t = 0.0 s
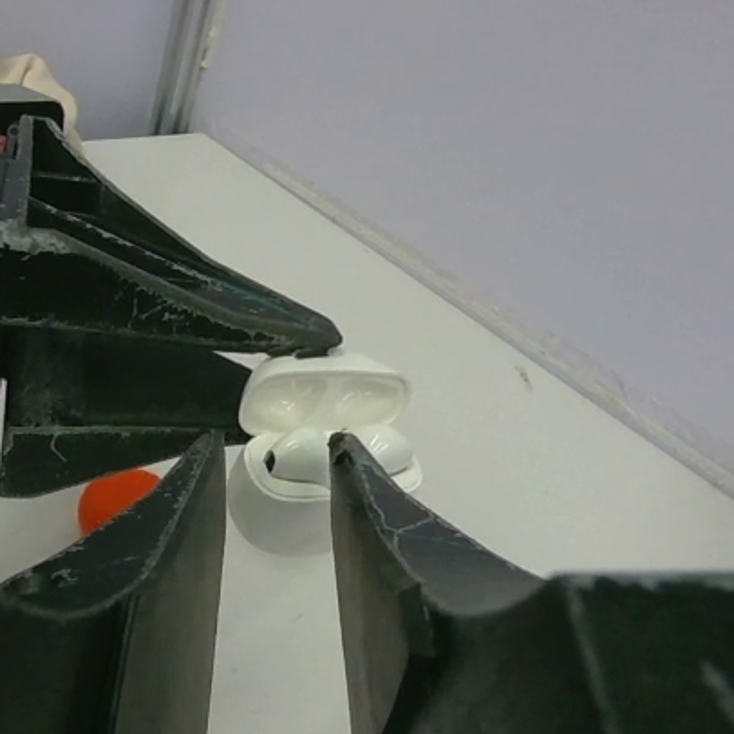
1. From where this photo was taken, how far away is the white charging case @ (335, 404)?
approximately 6.8 inches
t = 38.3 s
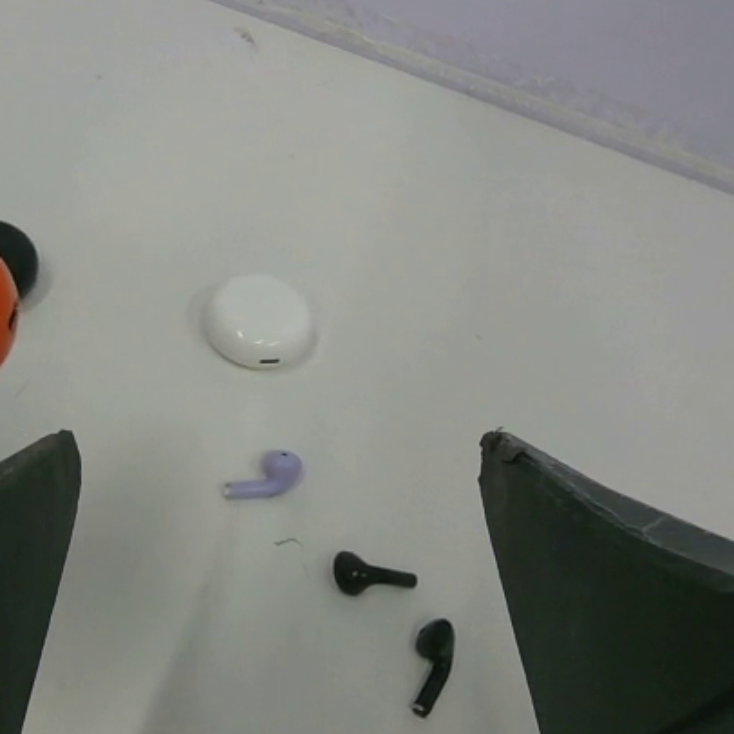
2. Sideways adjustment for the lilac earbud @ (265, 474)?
0.3 inches left
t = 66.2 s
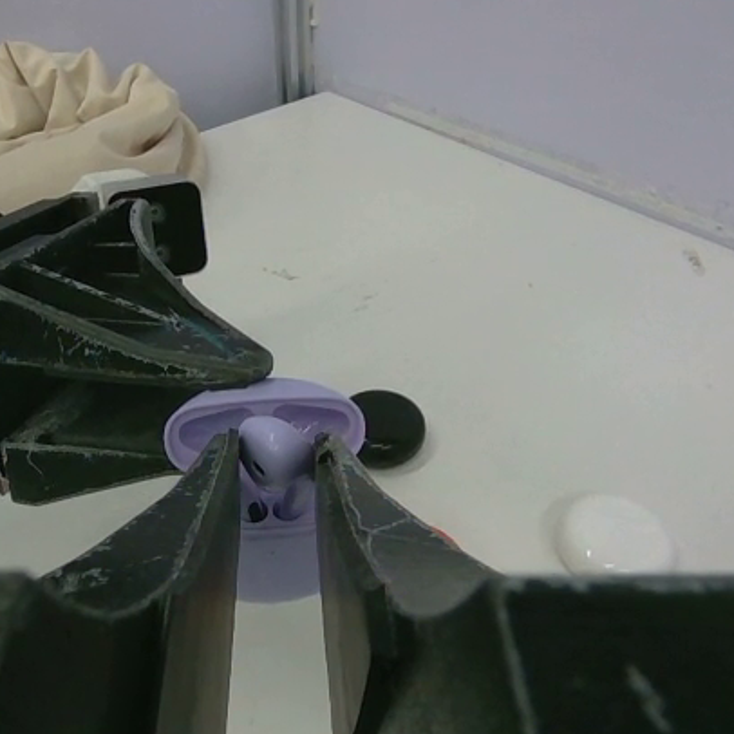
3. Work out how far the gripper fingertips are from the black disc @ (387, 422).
approximately 8.9 inches
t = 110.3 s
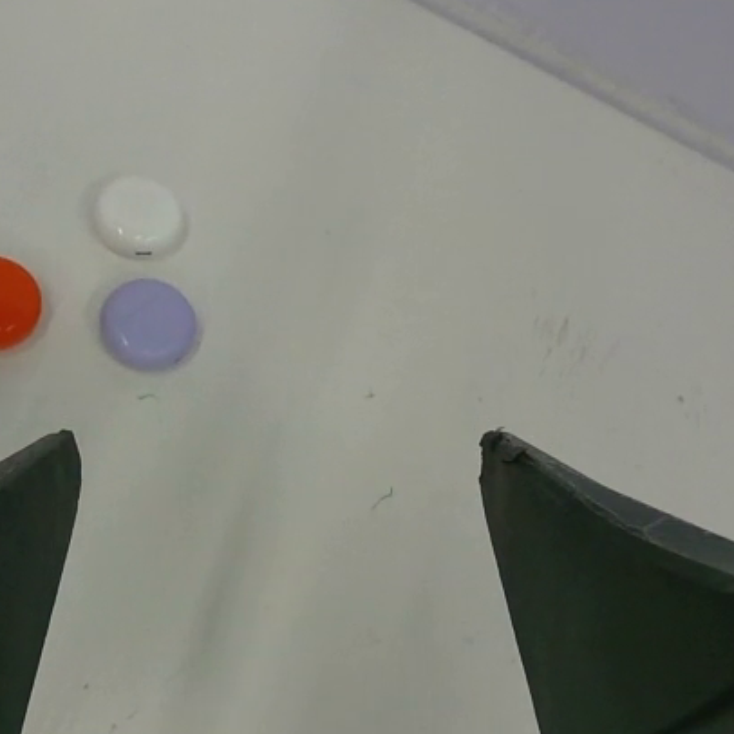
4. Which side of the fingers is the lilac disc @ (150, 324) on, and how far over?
2.6 inches left
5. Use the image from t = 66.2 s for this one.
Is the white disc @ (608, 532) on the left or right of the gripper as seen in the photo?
right
